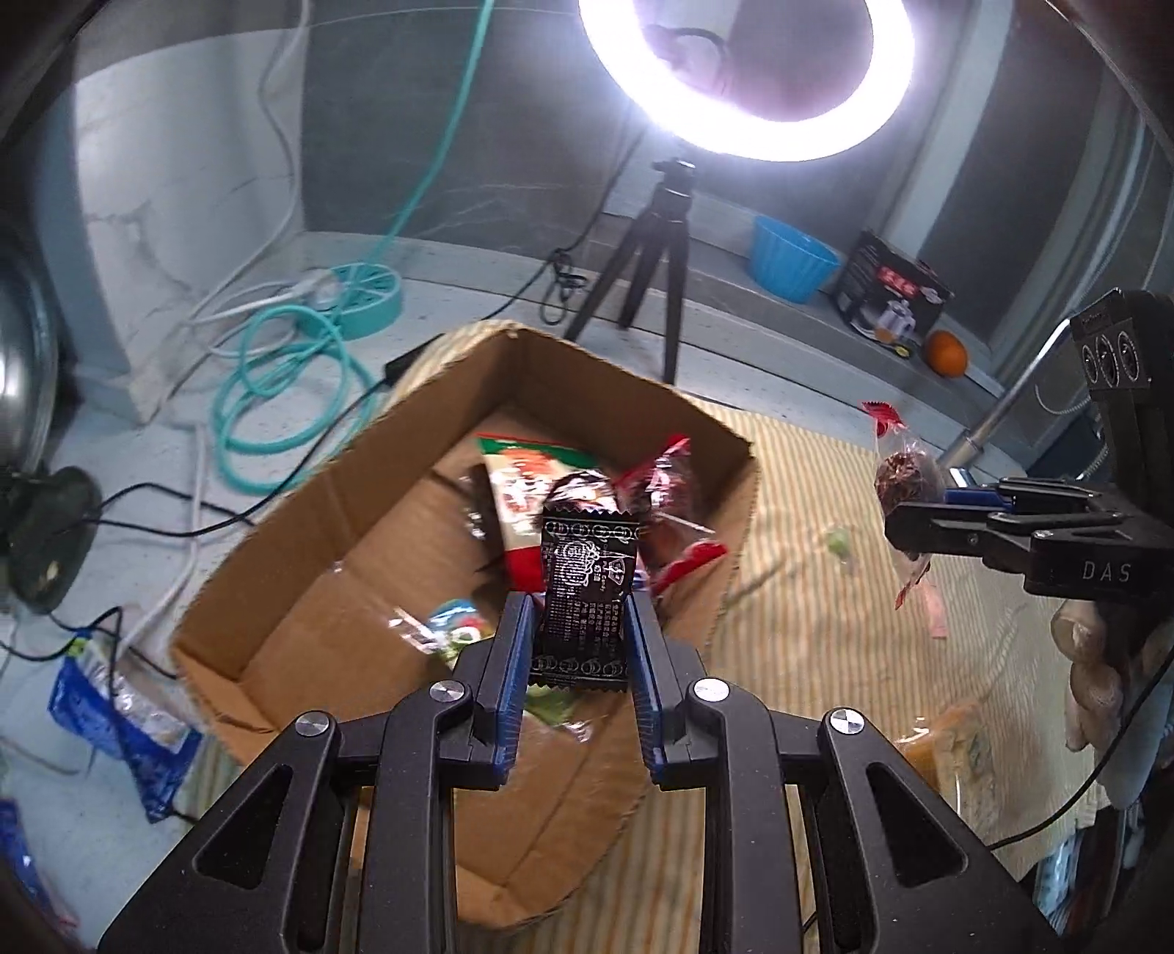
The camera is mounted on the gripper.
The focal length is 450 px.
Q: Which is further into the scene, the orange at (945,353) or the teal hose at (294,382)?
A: Probably the orange.
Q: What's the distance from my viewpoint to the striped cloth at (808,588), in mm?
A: It's roughly 265 mm from the lens.
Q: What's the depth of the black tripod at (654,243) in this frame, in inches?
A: It's about 13.8 in away.
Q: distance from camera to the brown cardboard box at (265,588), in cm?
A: Roughly 15.8 cm from the viewpoint.
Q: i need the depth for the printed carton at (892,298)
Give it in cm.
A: Somewhere near 40.0 cm.
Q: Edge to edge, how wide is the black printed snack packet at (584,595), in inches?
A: I'd estimate 0.9 in.
